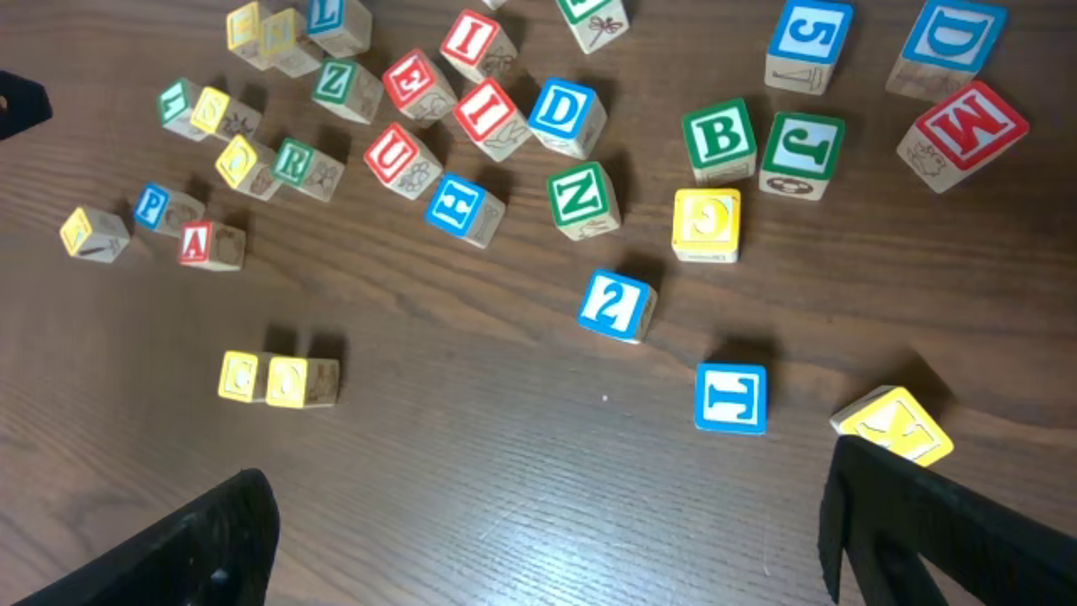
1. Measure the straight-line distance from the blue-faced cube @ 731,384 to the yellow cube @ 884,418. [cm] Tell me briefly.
Approximately 6.1 cm.
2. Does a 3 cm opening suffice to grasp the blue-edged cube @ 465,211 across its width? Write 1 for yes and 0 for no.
0
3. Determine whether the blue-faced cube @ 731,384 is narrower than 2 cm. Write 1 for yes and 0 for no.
0
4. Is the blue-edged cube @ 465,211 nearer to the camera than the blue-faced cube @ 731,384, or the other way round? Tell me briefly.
The blue-faced cube, by the look of it.
